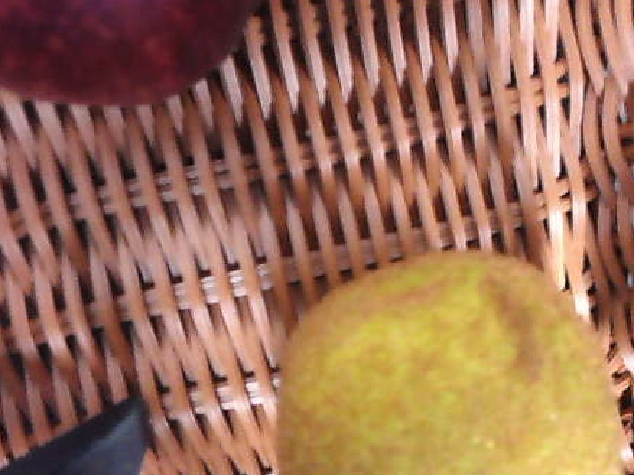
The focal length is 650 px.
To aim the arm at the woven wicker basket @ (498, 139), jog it 2.1 centimeters right and 4.6 centimeters up.
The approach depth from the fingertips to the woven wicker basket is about 3.0 centimeters.
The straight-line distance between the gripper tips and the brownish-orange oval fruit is 3.2 centimeters.
